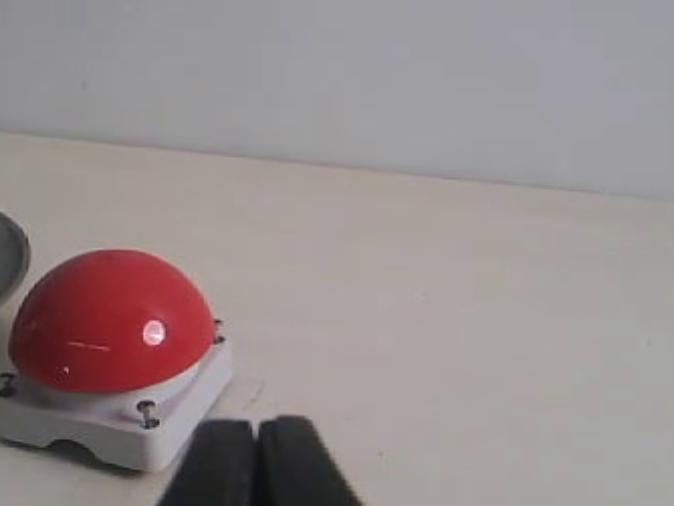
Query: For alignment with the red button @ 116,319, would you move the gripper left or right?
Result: Left, I think.
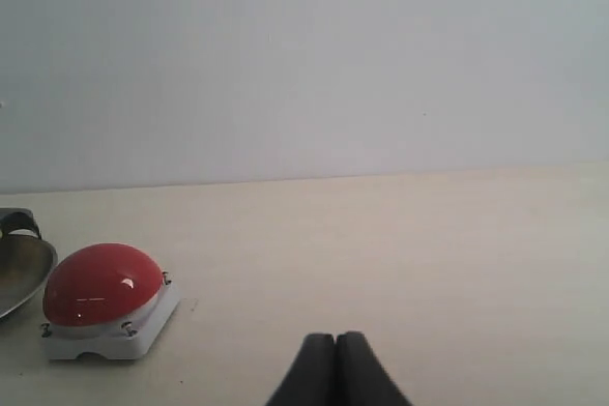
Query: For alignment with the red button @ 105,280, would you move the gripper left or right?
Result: Left, I think.
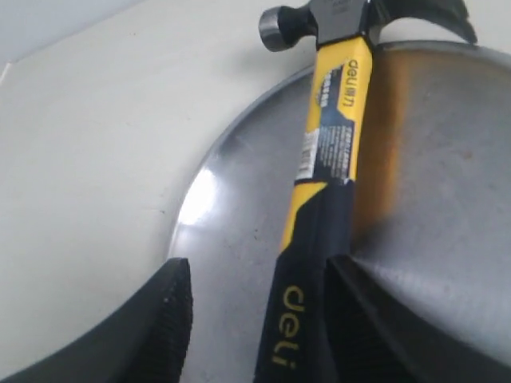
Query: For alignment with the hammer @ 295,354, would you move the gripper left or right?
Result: Right, I think.
